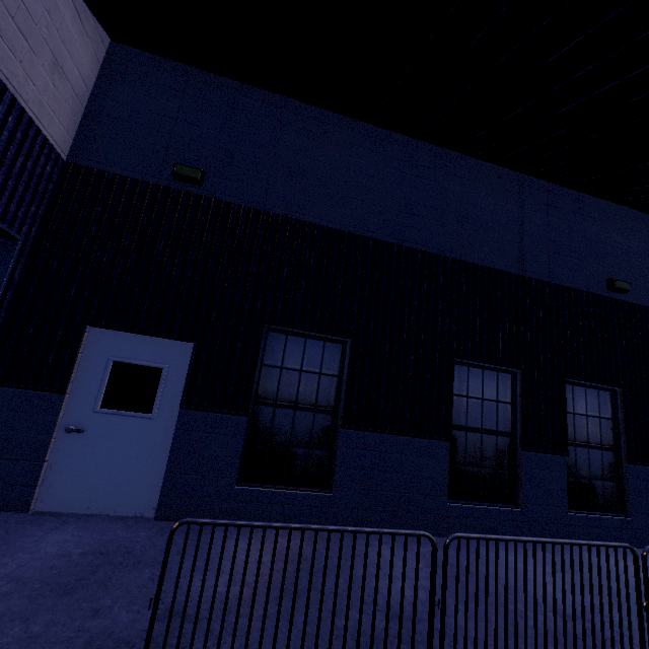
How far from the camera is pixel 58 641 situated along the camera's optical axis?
7.52 feet

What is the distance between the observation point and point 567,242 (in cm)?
730

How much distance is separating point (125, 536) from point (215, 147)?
6013 mm

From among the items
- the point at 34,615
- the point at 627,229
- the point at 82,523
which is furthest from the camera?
the point at 627,229

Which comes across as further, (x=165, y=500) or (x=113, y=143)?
(x=113, y=143)

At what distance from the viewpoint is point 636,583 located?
288 centimetres

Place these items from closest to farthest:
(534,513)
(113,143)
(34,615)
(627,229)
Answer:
(34,615)
(113,143)
(534,513)
(627,229)

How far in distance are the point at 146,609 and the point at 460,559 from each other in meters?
4.00

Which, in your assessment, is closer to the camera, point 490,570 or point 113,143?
point 490,570

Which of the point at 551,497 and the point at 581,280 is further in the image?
the point at 581,280

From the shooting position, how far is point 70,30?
15.5ft

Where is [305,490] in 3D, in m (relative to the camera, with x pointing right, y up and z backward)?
(-0.29, -2.58, -5.04)

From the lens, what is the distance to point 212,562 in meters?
3.61

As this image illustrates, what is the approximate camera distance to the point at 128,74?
5.65 metres

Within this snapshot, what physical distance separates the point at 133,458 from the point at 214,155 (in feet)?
16.7

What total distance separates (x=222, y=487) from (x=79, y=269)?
12.7 feet

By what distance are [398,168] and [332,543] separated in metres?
6.70

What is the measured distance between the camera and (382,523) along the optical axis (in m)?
5.16

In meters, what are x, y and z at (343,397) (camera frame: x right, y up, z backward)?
(0.32, -1.22, -5.47)

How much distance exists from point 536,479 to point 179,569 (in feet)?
20.7

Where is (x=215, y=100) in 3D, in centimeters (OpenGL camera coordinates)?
(-200, 410, -595)

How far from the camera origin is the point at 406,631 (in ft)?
9.53

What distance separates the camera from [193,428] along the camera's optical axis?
480 centimetres
